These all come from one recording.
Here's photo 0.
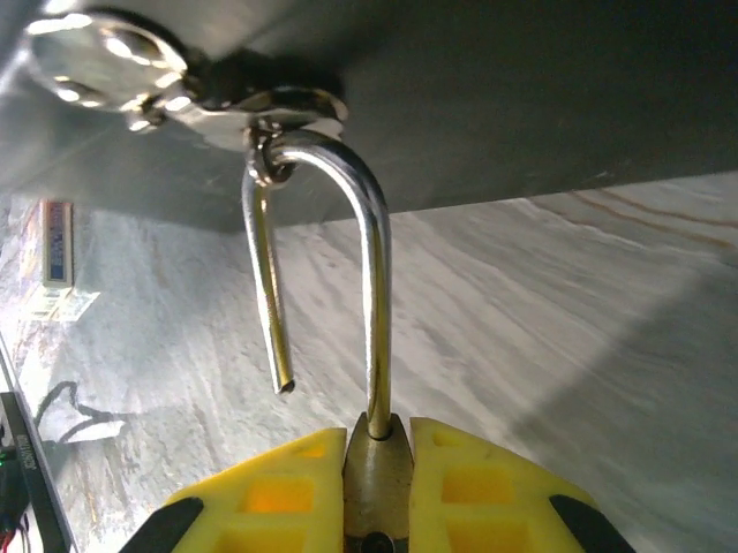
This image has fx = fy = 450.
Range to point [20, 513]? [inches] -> 12.0 in.
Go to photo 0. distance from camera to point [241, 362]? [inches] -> 6.3 in.
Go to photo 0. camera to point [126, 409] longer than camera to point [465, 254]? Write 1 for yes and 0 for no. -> 1
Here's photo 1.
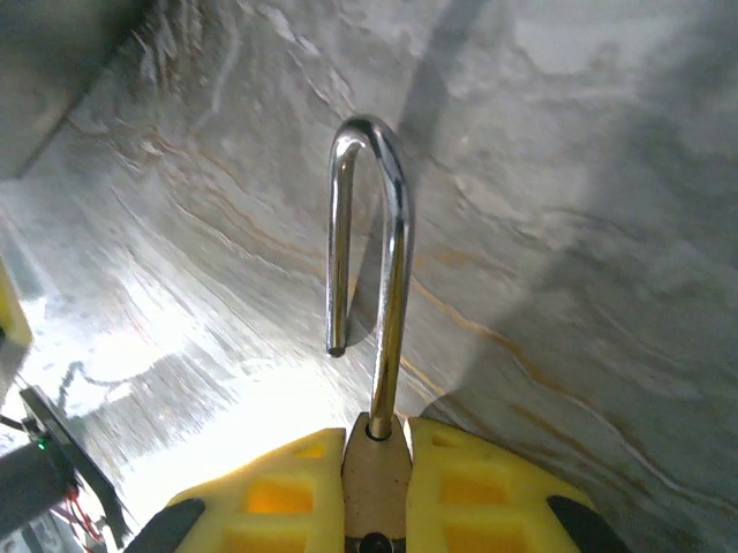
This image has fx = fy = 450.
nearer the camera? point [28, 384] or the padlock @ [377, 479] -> The padlock @ [377, 479].
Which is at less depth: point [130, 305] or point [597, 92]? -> Point [597, 92].
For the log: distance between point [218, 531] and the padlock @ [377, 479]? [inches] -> 1.0 in.
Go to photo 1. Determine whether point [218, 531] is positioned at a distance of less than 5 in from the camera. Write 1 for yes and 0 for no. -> 1
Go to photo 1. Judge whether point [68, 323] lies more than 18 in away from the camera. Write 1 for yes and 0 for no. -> 0
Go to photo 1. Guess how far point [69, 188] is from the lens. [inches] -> 7.2 in.
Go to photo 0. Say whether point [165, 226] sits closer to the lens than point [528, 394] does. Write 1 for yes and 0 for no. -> 0
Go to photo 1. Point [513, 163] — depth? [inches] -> 2.4 in.
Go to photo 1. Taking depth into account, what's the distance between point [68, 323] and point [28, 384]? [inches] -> 10.4 in.
